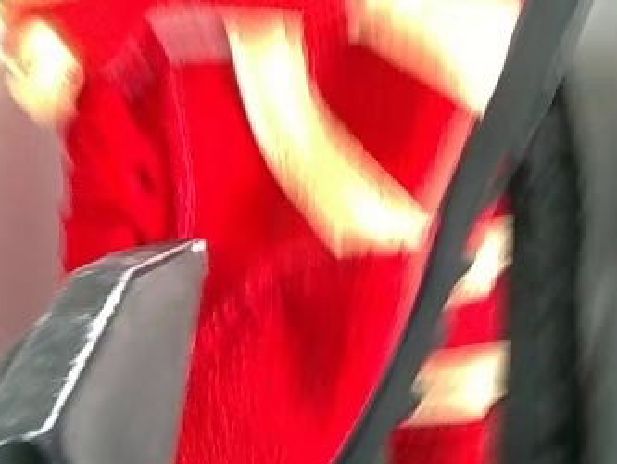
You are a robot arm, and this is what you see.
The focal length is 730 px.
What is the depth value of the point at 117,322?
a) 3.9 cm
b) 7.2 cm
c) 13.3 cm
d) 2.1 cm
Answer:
b) 7.2 cm
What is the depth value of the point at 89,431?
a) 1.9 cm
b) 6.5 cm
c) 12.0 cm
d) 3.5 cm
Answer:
b) 6.5 cm
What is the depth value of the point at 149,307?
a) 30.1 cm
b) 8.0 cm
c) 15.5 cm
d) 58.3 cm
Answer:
b) 8.0 cm
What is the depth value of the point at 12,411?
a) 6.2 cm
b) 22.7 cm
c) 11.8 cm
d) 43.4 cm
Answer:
a) 6.2 cm
